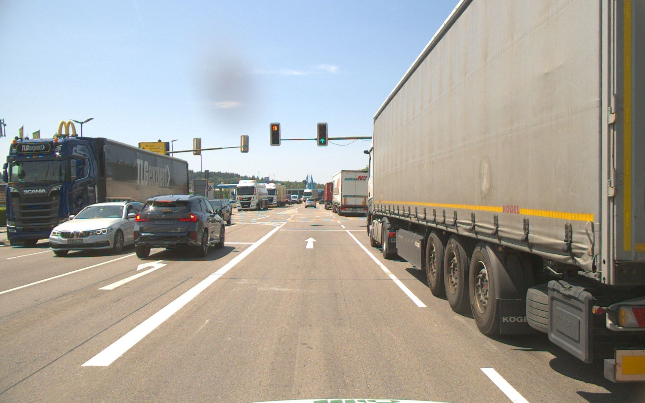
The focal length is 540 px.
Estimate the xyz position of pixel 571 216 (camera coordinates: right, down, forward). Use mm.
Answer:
(1789, 128, 3974)

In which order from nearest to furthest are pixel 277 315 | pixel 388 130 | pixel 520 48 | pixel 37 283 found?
pixel 520 48
pixel 277 315
pixel 37 283
pixel 388 130

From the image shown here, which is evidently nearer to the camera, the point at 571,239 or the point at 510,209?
the point at 571,239

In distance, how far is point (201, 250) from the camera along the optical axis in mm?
14453

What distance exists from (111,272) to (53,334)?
5.60 metres

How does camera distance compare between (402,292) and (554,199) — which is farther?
(402,292)

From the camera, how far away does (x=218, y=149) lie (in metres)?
43.8

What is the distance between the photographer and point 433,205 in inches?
341

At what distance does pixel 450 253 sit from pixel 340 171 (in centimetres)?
4051

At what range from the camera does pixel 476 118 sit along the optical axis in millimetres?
6414

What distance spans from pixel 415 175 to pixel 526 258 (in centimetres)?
481

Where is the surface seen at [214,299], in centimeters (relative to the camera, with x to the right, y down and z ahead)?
(-175, 150, 840)

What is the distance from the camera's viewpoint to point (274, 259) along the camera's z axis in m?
14.5

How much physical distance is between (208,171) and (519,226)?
7596cm

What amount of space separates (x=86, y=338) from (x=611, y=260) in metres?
5.30

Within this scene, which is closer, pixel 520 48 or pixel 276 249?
pixel 520 48

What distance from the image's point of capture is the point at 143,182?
27.4 m

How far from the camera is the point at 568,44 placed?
4.08 meters

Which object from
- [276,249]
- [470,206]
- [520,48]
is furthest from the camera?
[276,249]

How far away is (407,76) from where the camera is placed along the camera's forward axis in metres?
11.0

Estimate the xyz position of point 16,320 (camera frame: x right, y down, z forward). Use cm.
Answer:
(-391, 146, 681)

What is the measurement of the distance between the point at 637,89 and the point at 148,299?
725cm

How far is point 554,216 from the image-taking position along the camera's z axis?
14.2 feet
